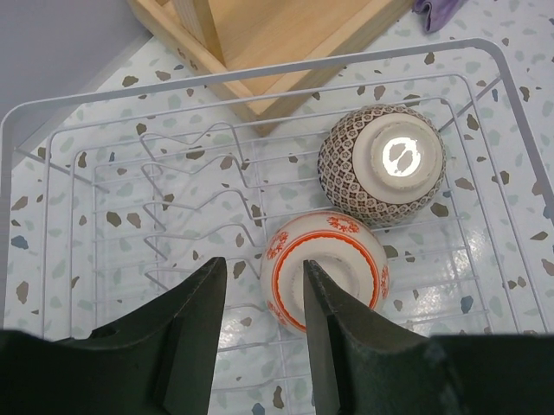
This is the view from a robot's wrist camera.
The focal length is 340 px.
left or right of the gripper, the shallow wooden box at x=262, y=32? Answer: left
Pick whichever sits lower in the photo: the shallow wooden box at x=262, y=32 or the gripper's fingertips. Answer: the gripper's fingertips
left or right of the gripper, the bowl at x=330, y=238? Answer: right
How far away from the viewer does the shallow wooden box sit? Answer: about 40.6 cm
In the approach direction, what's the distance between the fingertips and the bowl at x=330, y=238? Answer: about 7.4 cm
